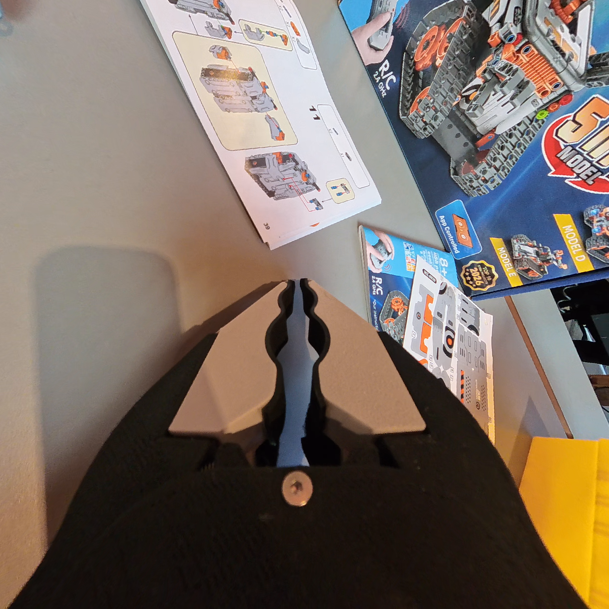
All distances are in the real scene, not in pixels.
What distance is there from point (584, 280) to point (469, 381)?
4.48 inches

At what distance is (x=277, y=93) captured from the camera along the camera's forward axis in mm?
181

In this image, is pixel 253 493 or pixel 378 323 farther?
pixel 378 323

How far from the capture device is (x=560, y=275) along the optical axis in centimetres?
21.0

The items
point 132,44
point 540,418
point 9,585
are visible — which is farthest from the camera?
point 540,418

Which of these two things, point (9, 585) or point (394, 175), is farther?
point (394, 175)

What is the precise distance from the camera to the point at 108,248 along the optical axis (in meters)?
0.11

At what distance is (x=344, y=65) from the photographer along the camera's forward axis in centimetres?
23.9

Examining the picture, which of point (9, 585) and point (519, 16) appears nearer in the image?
point (9, 585)

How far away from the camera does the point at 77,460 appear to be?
91 millimetres

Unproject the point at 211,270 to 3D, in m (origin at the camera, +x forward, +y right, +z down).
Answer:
(0.132, -0.048, -0.018)

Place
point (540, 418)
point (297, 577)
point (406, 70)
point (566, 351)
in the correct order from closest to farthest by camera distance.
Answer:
1. point (297, 577)
2. point (406, 70)
3. point (540, 418)
4. point (566, 351)

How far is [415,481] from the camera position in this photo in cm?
5.1

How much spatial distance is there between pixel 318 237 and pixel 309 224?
0.036ft

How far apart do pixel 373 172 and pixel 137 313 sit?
0.21 meters

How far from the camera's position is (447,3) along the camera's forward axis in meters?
0.20

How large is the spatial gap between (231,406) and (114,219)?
100 millimetres

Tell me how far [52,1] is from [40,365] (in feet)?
0.53

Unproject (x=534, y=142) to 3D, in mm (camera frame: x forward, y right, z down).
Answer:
(191, 164, -116)

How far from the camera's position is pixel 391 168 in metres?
0.25

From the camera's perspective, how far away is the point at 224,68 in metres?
0.16

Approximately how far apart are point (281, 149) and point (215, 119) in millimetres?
43

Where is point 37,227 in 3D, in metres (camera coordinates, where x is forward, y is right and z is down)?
(0.099, -0.102, -0.030)
